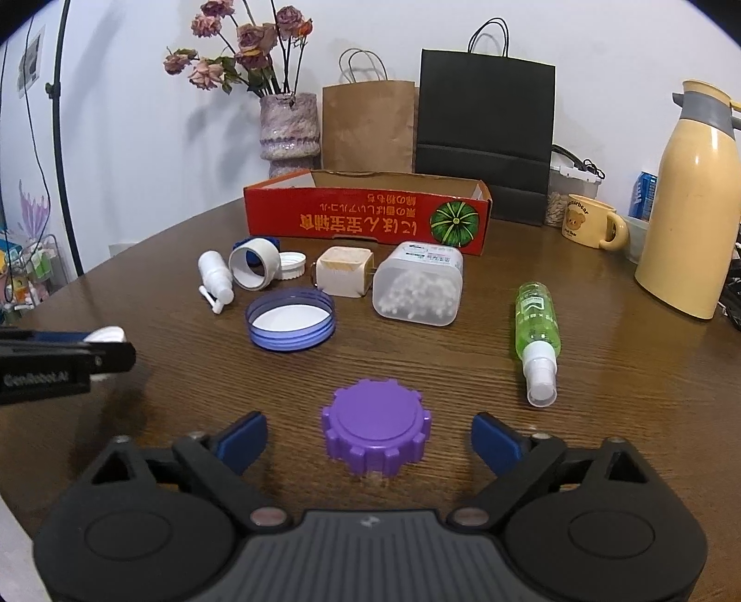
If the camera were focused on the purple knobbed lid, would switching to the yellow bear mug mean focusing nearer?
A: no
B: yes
A

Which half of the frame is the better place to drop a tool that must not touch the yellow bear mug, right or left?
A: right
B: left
B

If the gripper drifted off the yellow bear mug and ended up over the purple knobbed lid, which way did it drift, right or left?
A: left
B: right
A

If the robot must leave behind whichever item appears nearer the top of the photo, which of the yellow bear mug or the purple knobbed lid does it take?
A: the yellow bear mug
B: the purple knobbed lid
B

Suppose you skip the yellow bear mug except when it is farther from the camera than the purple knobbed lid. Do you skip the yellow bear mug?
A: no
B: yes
A

